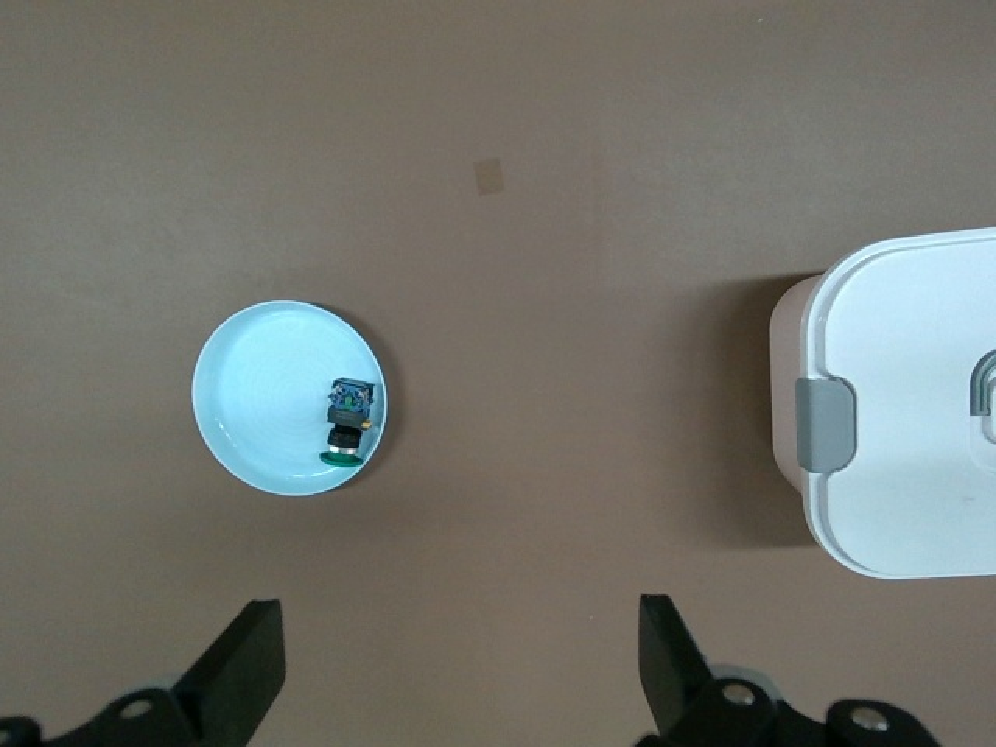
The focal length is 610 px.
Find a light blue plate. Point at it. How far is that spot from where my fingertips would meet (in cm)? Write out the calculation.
Where the fingertips would meet: pixel (465, 608), depth ≈ 16.4 cm
Light blue plate: pixel (268, 369), depth ≈ 57.2 cm
Forward = object depth - fingertip depth = 57.2 - 16.4 = 40.8 cm
Right of the fingertips ≈ -21.2 cm
Down from the fingertips ≈ -7.2 cm
Total distance = sqrt(forward^2 + right^2 + down^2) = sqrt(40.8^2 + (-21.2)^2 + (-7.2)^2) = 46.5 cm
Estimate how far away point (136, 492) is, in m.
0.60
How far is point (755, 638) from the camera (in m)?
0.59
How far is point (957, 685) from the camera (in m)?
0.58
